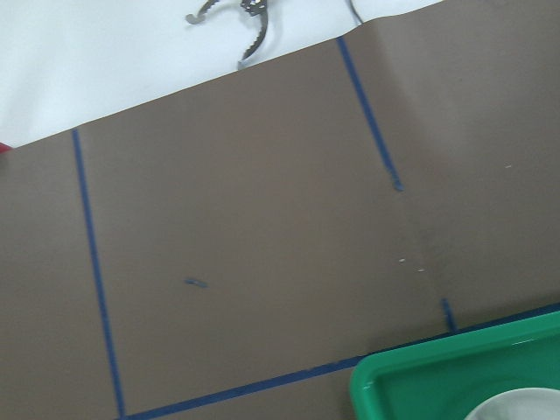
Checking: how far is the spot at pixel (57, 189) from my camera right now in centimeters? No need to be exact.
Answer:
57 cm.
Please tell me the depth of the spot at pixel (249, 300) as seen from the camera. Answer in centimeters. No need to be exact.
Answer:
49 cm.
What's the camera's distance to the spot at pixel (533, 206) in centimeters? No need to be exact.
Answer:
46 cm.
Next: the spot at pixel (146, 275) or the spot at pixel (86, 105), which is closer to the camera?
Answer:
The spot at pixel (146, 275).
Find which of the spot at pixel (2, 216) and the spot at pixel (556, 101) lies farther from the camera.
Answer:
The spot at pixel (2, 216).
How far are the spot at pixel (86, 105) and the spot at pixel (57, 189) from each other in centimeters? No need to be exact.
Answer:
15 cm.
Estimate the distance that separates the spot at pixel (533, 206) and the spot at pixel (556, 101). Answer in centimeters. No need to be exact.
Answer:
13 cm.
